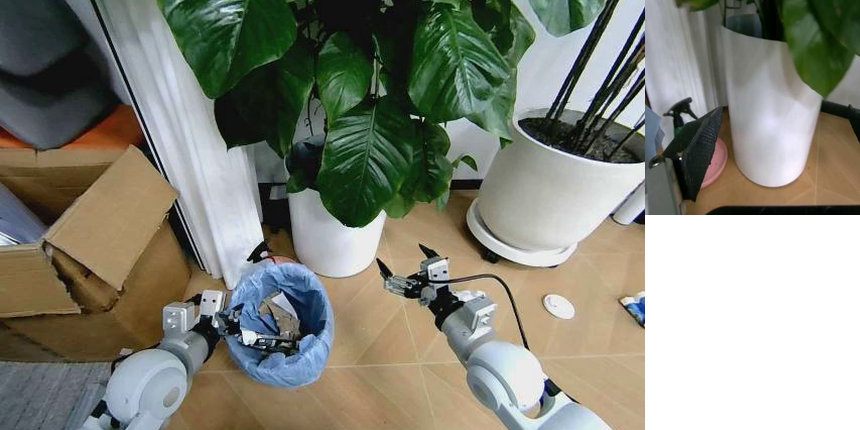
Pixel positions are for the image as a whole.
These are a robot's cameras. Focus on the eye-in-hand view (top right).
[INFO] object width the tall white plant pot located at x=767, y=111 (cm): 31.7
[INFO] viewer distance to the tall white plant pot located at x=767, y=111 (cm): 40.7
